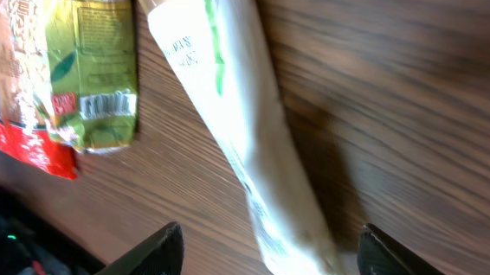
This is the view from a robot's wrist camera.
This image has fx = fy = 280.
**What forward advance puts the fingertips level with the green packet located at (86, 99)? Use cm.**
~10.6 centimetres

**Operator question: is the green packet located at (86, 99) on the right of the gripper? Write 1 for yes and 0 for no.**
0

